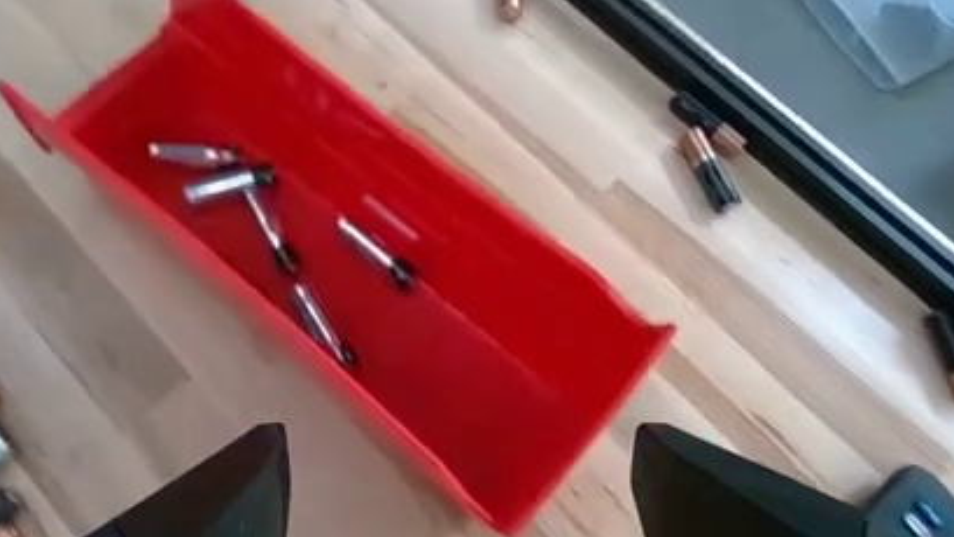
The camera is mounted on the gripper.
Q1. Range to the black frame rail? No need to be exact.
A1. 0.40 m

Q2. In the direction the gripper is pointing, how far off is the red tray near column 509, row 351? No need to be exact.
A2. 0.26 m

Q3. Figure out whether the red tray near column 509, row 351 lies left or right of the hand.
A3. right

Q4. What's the lateral misalignment of the black frame rail relative to the jaws? No need to be exact.
A4. right by 0.27 m

